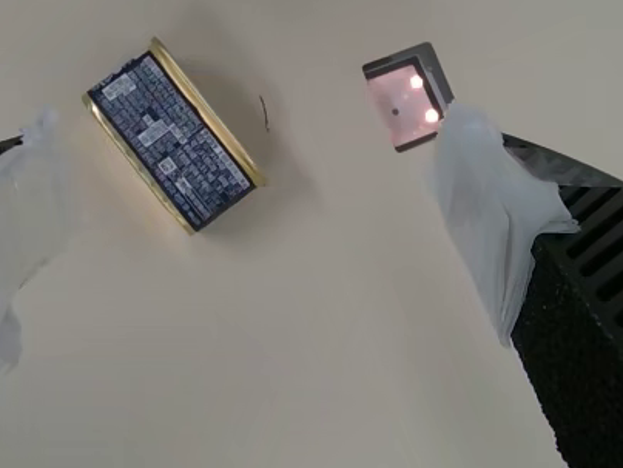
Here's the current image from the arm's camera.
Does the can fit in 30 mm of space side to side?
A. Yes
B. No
B
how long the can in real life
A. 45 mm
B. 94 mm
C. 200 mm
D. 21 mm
B
